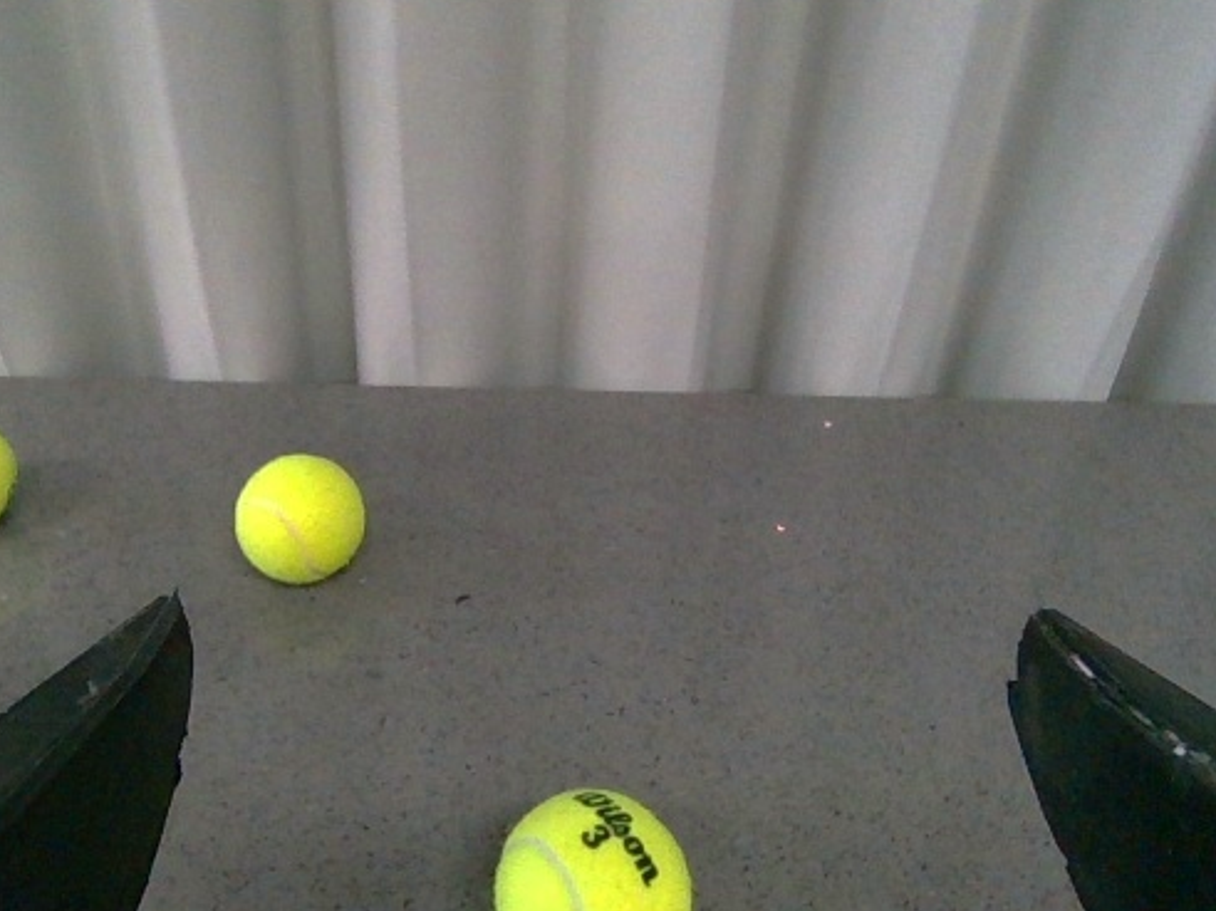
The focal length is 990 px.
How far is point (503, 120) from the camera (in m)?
0.631
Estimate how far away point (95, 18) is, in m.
0.594
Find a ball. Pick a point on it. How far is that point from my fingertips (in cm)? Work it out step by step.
Where the fingertips would meet: pixel (584, 632), depth ≈ 10.0 cm
Ball: pixel (590, 880), depth ≈ 30.8 cm
Ahead = object depth − fingertip depth = 30.8 − 10.0 = 20.8 cm
Right of the fingertips ≈ 1.8 cm
Down from the fingertips ≈ 12.5 cm
Distance = √(ahead² + right² + down²) = √(20.8² + 1.8² + 12.5²) = 24.3 cm
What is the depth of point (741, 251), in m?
0.683
